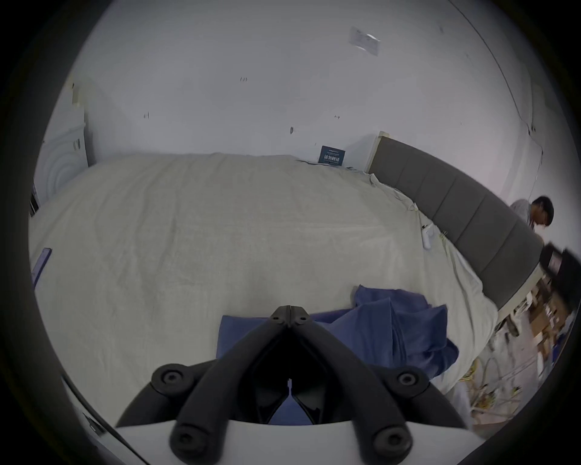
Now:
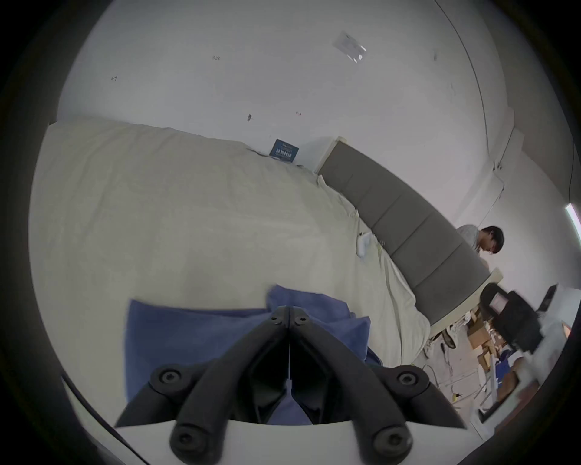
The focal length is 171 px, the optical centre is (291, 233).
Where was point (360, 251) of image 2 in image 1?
[426, 243]
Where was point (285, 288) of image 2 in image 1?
[367, 288]
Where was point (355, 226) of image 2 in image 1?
[416, 219]
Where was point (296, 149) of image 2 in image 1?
[342, 152]
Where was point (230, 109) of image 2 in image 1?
[271, 125]
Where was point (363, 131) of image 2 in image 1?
[401, 121]
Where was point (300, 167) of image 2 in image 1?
[350, 170]
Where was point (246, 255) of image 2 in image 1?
[326, 260]
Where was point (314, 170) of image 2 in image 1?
[364, 169]
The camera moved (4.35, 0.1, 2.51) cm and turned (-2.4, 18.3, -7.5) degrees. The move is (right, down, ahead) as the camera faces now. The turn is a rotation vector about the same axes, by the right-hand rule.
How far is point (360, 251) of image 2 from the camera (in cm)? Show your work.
Same point in image 1: (426, 243)
Lens distortion: too large to triangulate
Depth ≈ 56.5 cm
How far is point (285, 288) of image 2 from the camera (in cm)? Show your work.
Same point in image 1: (367, 288)
Lens distortion: too large to triangulate
Depth ≈ 32.3 cm
